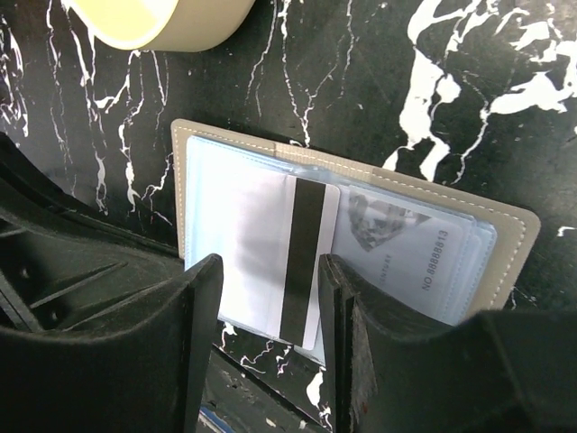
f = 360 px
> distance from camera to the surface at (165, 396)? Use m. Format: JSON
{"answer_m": 0.075}
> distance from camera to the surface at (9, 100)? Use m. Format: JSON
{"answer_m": 0.291}
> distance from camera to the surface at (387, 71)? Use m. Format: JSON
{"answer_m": 0.125}
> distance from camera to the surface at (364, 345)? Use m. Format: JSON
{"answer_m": 0.071}
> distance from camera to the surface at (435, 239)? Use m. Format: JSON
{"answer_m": 0.122}
